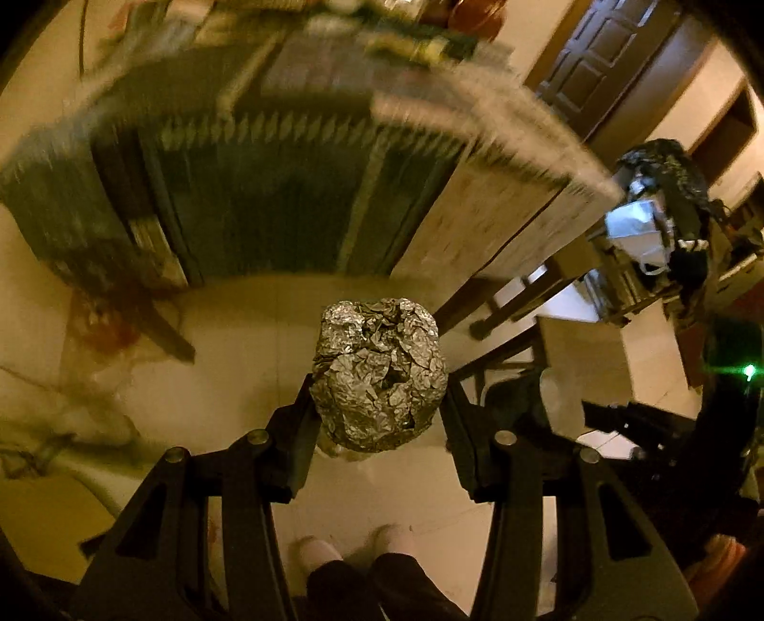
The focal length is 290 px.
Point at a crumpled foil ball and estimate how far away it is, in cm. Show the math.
Position in the image: (380, 375)
Edge pixels: (311, 379), (447, 376)
Apparent size = sqrt((447 - 311)**2 + (379 - 376)**2) = 136 px
True size ~ 4.9 cm
Depth = focal length * true size / apparent size = 290 * 4.9 / 136 = 10.4 cm
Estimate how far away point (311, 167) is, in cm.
19.3
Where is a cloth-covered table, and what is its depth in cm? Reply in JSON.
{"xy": [287, 191], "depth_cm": 20.9}
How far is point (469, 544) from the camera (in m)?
0.658
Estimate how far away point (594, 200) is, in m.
0.269
